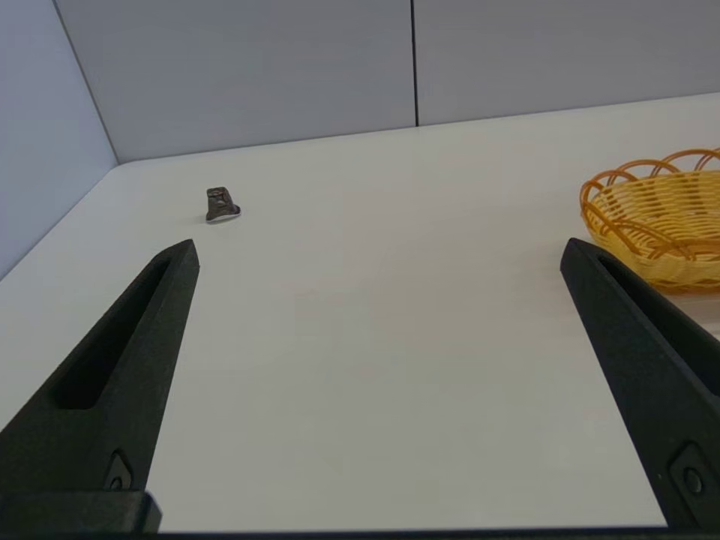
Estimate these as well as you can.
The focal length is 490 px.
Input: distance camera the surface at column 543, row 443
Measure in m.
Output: 0.229
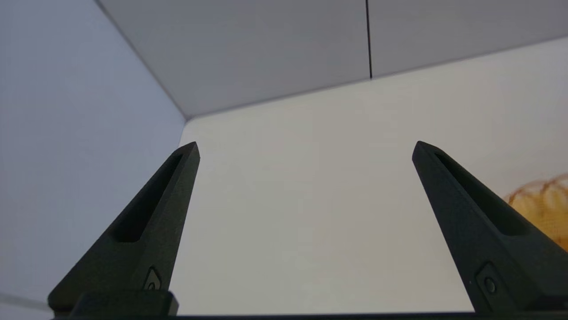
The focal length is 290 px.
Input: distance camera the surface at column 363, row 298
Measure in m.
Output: 0.336
